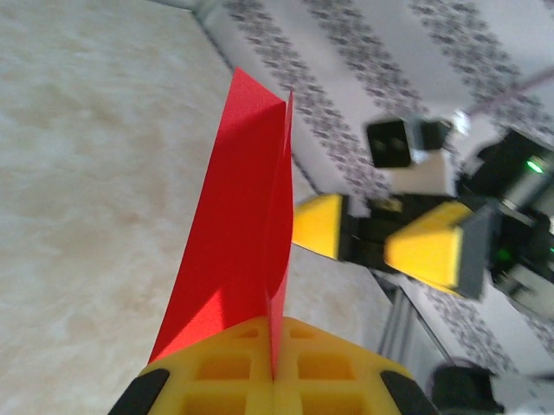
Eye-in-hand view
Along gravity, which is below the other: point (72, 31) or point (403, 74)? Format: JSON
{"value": "point (72, 31)"}
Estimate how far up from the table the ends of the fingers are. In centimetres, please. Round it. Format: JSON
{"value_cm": 22}
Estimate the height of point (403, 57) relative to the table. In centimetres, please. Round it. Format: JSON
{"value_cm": 25}
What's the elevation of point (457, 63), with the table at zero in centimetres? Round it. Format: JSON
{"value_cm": 31}
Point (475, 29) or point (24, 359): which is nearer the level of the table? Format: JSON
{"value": "point (24, 359)"}
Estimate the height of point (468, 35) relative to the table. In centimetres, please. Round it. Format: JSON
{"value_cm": 35}
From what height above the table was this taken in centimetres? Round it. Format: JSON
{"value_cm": 29}
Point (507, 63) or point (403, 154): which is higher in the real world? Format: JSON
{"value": "point (507, 63)"}
